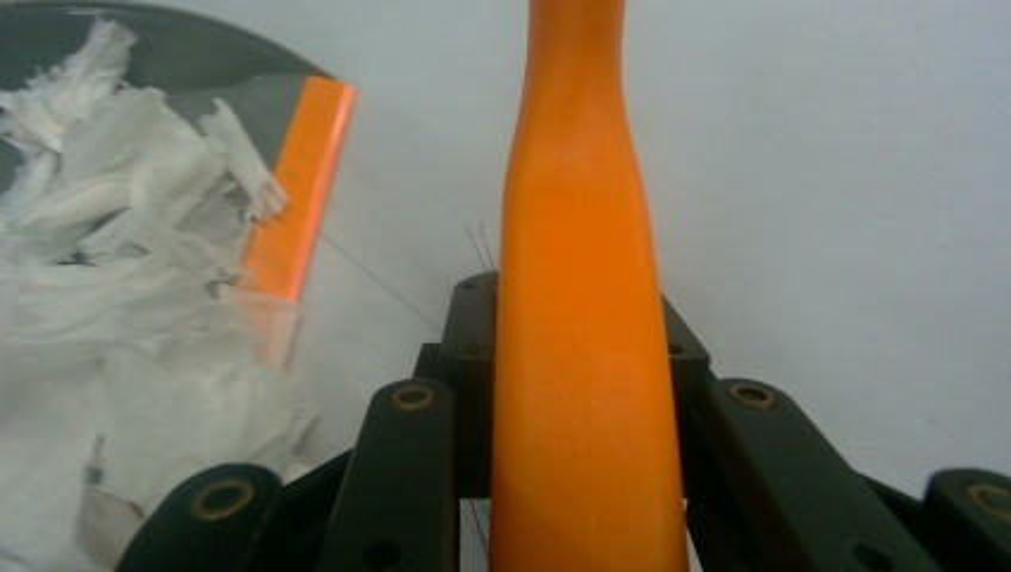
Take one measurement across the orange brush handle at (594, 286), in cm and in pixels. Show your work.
Actual size ≈ 2.4 cm
Endpoints: (499, 286), (656, 286)
Size in pixels = 656 − 499 = 157 px
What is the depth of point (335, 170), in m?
0.174
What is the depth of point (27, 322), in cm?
11.9
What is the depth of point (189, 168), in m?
0.156
